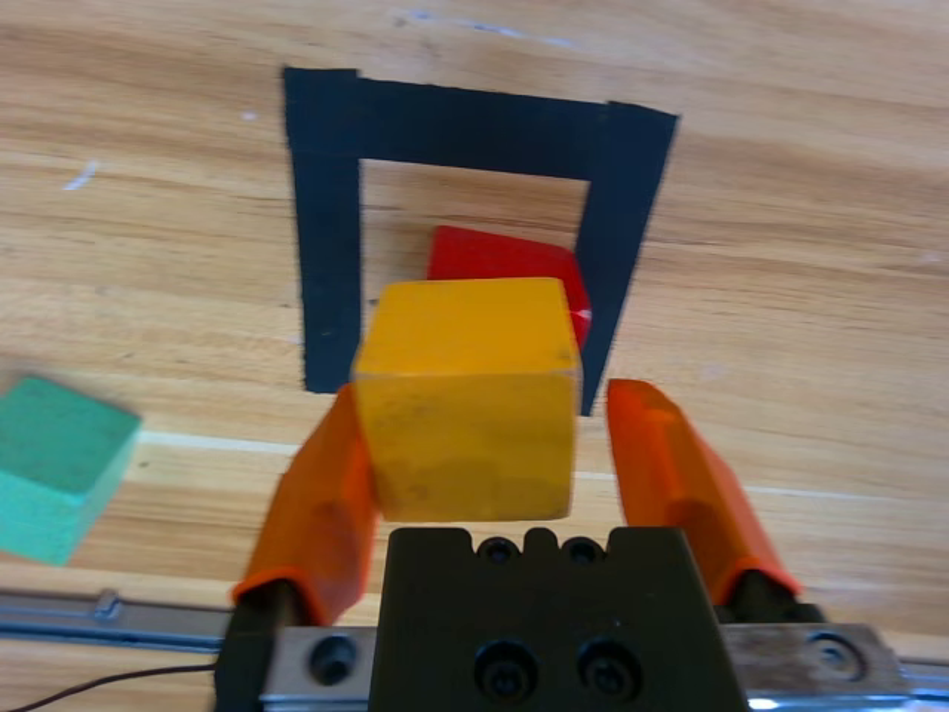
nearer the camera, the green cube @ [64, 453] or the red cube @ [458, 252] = the red cube
